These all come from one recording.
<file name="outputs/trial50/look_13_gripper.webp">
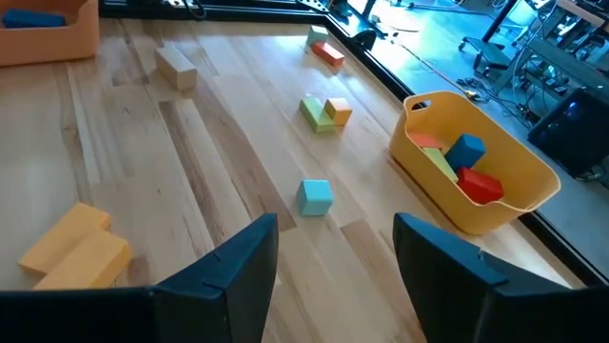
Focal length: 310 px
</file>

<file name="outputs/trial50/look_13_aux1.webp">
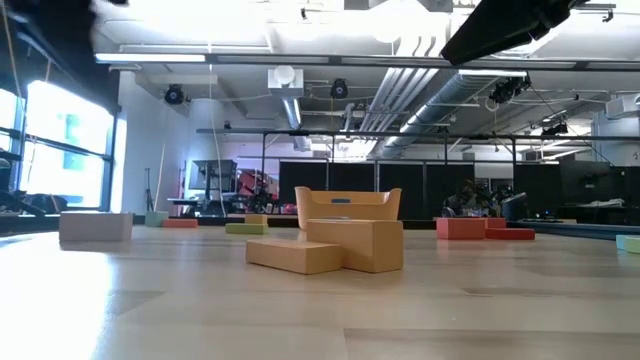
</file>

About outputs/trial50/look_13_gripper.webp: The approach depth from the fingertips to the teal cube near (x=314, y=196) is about 20.1 centimetres.
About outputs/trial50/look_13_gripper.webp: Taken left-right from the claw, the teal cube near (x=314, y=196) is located 0.7 centimetres to the left.
